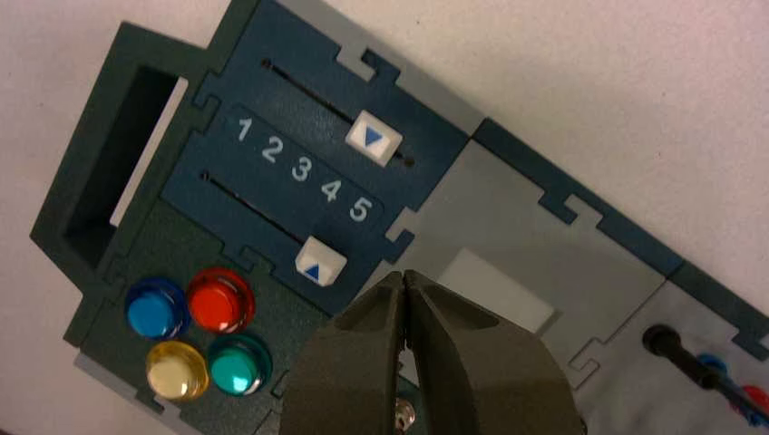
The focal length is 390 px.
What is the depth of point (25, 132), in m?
0.27
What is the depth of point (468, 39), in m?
0.22
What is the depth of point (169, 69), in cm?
15.8
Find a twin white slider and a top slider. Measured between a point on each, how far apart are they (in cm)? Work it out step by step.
Twin white slider: at (312, 263), depth ≈ 15.3 cm
Top slider: at (374, 138), depth ≈ 14.1 cm
Gap in the image plane ≈ 5.3 cm
Depth gap = 15.3 − 14.1 = 1.2 cm
Straight-line distance = √(gap in the image plane² + depth gap²) = √(5.3² + 1.2²) = 5.4 cm
